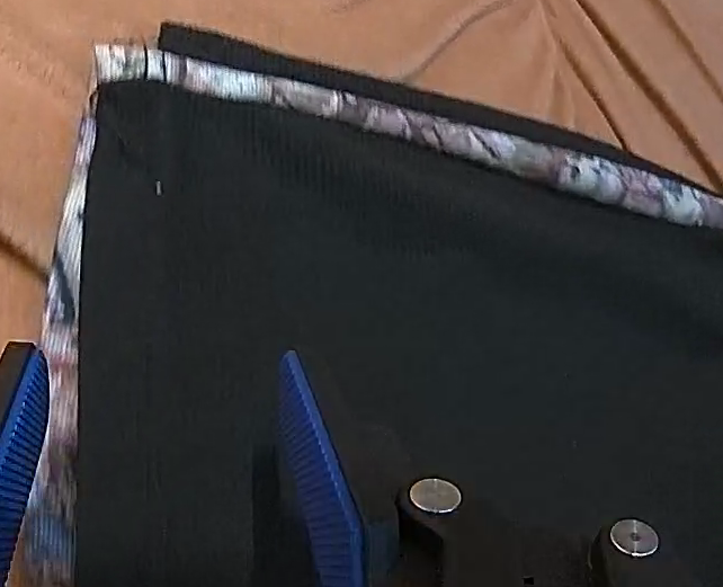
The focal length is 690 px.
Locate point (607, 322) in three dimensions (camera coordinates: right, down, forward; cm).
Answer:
(8.5, 1.2, 22.9)

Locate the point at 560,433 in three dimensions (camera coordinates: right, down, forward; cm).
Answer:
(6.3, 4.4, 20.8)

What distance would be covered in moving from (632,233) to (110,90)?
0.188m

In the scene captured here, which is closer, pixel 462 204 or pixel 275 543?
pixel 275 543

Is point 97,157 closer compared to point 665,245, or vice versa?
point 97,157

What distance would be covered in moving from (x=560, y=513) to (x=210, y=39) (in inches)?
6.99

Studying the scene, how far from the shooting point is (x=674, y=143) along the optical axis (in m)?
0.323

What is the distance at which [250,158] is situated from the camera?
7.20 inches

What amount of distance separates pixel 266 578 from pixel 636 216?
18.4 centimetres

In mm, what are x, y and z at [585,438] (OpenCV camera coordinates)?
(73, 47, 213)

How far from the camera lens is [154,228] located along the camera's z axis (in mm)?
166

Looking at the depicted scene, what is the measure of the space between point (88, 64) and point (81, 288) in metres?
0.071

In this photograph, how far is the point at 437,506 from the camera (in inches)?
3.25

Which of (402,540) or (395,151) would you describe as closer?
(402,540)

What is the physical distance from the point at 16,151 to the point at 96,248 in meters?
0.037

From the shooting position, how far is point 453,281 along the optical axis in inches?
7.95

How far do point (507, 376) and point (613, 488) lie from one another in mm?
59

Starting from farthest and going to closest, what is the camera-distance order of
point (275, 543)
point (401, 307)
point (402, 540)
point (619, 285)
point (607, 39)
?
1. point (607, 39)
2. point (619, 285)
3. point (401, 307)
4. point (275, 543)
5. point (402, 540)

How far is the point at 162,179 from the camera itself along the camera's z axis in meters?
0.170

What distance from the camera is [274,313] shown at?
17.4cm

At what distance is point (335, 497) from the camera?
0.087m

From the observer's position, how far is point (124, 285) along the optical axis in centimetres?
15.8

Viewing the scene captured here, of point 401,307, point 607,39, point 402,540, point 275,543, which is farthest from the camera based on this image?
point 607,39
